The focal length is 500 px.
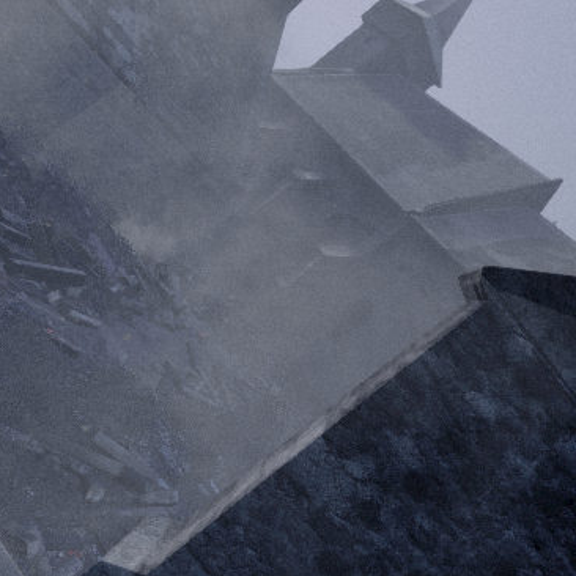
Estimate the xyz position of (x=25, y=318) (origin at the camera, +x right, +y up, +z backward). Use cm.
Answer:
(-357, -47, -749)

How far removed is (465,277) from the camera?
284 cm

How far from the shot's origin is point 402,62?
95.0 ft

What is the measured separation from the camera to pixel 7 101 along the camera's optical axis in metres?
13.7

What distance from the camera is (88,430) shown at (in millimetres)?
6796

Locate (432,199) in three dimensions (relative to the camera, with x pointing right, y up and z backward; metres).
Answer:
(5.57, 3.33, -19.07)

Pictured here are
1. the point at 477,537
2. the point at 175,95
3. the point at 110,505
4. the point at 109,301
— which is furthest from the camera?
the point at 175,95

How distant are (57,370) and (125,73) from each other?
9.39m

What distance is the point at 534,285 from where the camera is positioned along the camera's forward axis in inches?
92.4

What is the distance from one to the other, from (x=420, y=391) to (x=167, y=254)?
1327 cm

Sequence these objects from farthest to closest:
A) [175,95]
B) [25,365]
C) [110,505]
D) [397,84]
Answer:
[397,84] → [175,95] → [25,365] → [110,505]

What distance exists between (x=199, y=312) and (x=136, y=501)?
8.92 m

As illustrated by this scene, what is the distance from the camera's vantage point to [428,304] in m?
16.5

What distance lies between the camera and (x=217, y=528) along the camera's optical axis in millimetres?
2593

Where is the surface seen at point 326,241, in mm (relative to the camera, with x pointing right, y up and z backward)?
(1608, 1727, -19796)

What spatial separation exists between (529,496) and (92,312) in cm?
872

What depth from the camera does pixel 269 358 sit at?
59.3 ft

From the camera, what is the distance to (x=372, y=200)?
19661 mm

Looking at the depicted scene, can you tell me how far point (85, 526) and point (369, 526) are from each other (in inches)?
175

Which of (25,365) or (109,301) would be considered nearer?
(25,365)

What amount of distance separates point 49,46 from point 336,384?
11965mm

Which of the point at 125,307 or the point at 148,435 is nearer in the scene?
the point at 148,435

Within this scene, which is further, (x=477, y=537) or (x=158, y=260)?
(x=158, y=260)
